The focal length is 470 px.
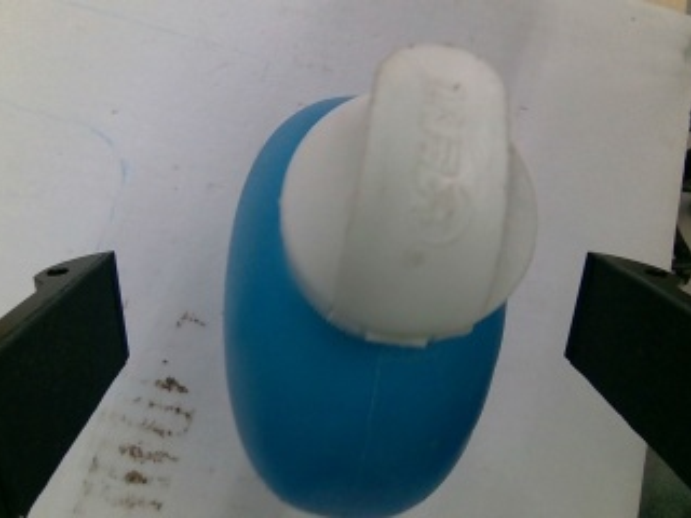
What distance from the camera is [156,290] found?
0.769 ft

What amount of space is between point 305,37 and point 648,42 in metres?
0.215

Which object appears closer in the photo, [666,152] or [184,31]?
[184,31]

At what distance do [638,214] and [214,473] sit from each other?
10.54 inches

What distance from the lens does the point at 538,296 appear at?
260 mm

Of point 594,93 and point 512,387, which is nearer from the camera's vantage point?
point 512,387

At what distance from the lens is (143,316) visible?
23.1 centimetres

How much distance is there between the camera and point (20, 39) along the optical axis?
10.01 inches

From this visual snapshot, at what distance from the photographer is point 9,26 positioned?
0.255 metres

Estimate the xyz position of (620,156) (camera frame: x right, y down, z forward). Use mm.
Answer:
(159, -60, 286)

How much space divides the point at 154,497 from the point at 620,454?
9.13 inches

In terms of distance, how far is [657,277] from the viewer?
3.57 inches

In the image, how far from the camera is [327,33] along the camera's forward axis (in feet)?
0.917

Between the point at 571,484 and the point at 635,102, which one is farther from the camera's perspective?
the point at 635,102

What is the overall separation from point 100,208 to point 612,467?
295 mm

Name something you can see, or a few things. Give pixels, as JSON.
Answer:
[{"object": "cap", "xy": [419, 216]}]

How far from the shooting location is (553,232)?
0.269m

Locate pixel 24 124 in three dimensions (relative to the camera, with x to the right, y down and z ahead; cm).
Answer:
(-17.8, -7.5, 24.4)
